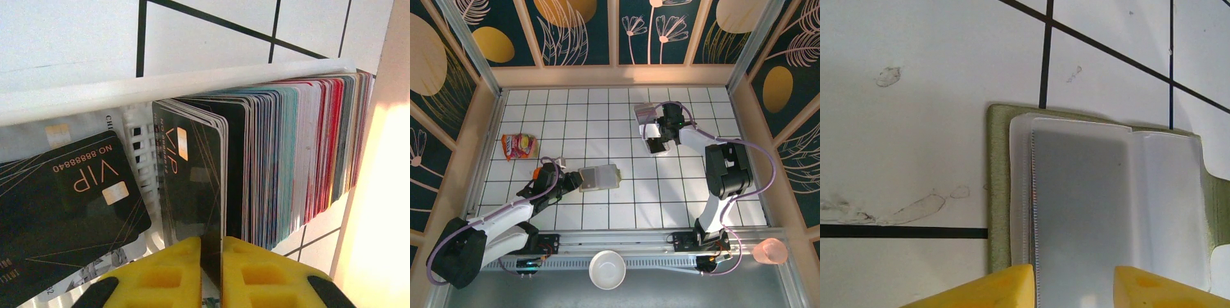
Input: How far do the arm's fingertips sit from the card holder at x=1094, y=202?
[A] 3 cm
[B] 6 cm
[C] 2 cm
Output: B
